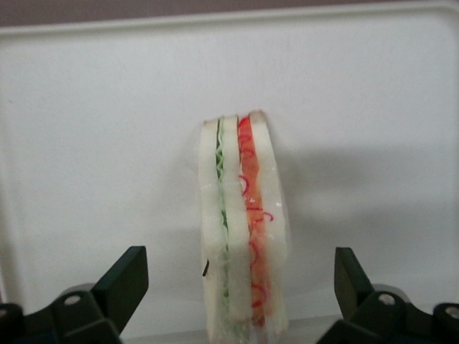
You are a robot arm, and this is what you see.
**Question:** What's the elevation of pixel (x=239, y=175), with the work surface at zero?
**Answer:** 42 millimetres

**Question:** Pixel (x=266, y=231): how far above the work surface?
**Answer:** 71 millimetres

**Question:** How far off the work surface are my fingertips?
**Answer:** 90 millimetres

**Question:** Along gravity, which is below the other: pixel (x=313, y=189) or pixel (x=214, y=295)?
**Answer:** pixel (x=313, y=189)

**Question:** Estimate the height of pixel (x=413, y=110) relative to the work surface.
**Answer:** 0 millimetres

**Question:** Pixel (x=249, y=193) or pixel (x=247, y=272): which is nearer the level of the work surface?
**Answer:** pixel (x=249, y=193)

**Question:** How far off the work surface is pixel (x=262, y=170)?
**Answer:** 42 millimetres

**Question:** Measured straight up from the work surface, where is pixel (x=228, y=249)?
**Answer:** 78 millimetres

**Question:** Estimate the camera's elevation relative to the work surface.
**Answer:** 246 millimetres

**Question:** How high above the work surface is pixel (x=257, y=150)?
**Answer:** 29 millimetres

